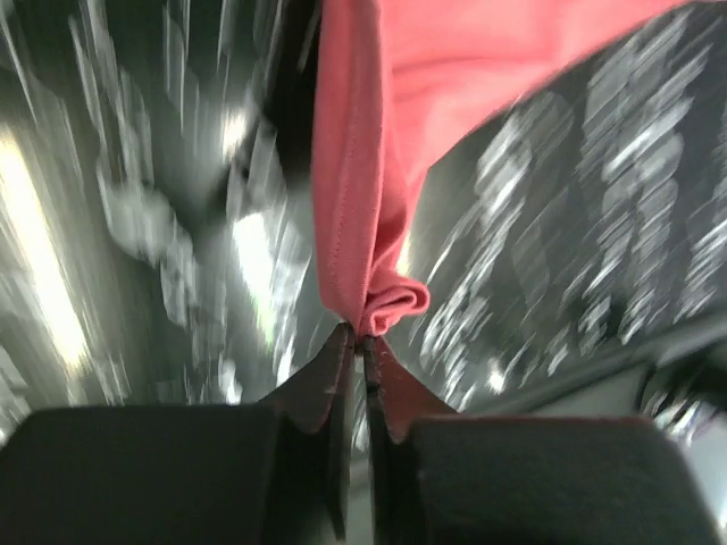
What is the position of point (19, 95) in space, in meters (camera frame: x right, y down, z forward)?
(-0.140, -0.073, 0.177)

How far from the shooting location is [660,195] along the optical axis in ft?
1.298

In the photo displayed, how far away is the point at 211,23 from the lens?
200mm

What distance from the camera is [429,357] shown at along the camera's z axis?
0.324 m

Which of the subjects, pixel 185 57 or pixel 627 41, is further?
pixel 627 41

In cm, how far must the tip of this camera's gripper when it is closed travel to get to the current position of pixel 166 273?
12.5

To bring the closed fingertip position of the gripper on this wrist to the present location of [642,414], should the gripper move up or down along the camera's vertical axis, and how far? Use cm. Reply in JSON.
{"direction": "down", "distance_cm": 13.8}

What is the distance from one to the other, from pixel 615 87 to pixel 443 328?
0.222 metres

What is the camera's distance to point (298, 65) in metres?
0.222

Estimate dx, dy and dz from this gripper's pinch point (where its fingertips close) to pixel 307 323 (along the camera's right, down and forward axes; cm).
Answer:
(-3.3, 0.9, 12.0)

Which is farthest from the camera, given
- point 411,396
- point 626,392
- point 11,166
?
point 626,392

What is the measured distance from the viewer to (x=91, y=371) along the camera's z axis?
0.724 ft

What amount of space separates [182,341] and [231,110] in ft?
0.401

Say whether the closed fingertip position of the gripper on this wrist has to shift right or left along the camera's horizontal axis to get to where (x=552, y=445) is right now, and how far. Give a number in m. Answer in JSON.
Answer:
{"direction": "right", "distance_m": 0.016}

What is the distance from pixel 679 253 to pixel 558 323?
17.2 centimetres

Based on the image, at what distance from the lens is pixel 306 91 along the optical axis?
0.228 metres

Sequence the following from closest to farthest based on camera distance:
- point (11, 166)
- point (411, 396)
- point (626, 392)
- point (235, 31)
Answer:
point (411, 396) → point (11, 166) → point (235, 31) → point (626, 392)

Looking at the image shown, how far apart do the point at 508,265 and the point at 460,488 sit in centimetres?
31.2

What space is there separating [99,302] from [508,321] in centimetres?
28.1

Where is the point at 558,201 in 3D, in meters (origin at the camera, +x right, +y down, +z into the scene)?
(0.148, -0.058, 0.337)

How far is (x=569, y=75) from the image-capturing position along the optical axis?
0.305 meters

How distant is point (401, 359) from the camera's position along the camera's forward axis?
4.21 inches

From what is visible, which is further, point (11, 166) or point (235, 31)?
point (235, 31)

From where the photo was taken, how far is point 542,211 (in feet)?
1.092

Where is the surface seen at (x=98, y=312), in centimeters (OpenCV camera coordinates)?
(-13.0, 1.8, 21.4)

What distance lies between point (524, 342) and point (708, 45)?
289 mm

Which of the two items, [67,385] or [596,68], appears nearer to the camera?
[67,385]
